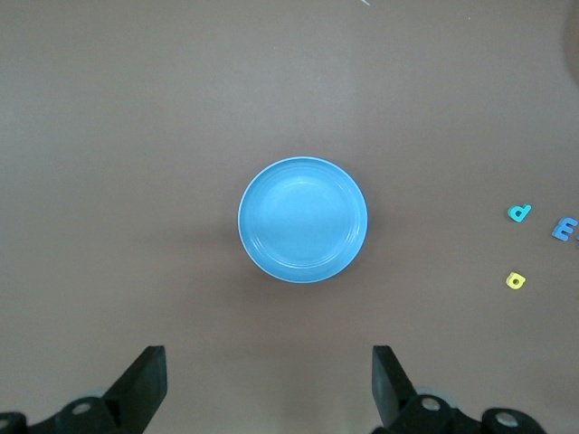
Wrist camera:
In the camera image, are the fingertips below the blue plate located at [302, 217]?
yes
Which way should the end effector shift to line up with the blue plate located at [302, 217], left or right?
right
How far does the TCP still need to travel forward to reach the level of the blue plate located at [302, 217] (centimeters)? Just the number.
39.3
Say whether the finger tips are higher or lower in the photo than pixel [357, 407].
higher
